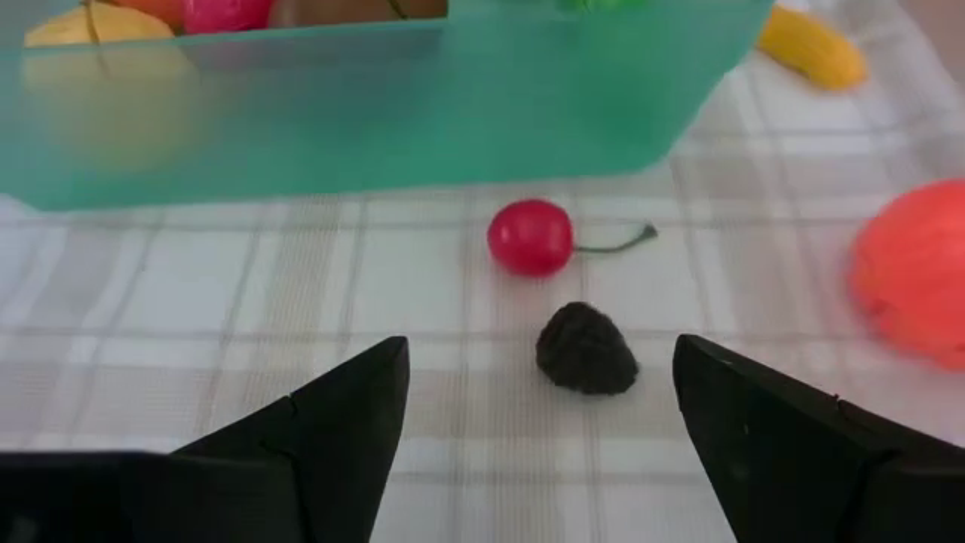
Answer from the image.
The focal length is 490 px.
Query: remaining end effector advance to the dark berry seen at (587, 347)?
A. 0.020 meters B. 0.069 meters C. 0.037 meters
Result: A
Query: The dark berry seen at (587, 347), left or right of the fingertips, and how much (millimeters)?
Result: 17 millimeters to the right
